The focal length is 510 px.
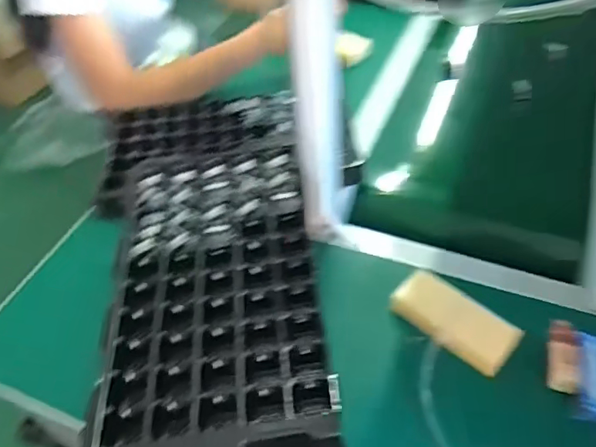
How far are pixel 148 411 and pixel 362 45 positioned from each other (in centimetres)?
70.8

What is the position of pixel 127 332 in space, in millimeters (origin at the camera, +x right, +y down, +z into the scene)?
(-156, 100, 475)

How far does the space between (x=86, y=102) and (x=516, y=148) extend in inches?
32.98

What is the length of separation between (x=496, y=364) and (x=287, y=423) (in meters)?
0.228

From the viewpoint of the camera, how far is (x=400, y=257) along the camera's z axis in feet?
2.128

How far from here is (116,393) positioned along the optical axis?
1.439 ft

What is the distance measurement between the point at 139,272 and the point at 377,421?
0.277 m

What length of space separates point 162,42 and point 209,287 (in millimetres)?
764

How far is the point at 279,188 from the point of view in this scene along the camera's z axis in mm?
578

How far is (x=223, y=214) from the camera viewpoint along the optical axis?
1.858 feet

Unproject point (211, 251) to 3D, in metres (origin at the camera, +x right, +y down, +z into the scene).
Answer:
(-0.089, 0.029, 0.531)

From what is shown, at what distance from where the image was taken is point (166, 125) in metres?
0.784

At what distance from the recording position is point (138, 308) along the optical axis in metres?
0.493

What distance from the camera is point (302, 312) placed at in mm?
470

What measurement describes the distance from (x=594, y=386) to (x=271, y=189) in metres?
0.376

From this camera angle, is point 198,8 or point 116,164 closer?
point 116,164

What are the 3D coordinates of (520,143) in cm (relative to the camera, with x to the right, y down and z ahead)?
(40.4, -14.5, 92.3)

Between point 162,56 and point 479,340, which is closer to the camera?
point 479,340

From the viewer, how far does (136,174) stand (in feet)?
1.994

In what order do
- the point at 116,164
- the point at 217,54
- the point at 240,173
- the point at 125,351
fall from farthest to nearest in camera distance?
1. the point at 217,54
2. the point at 116,164
3. the point at 240,173
4. the point at 125,351

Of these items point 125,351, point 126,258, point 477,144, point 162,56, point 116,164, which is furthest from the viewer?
point 162,56

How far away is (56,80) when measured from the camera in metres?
1.057

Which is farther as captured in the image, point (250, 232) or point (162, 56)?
point (162, 56)
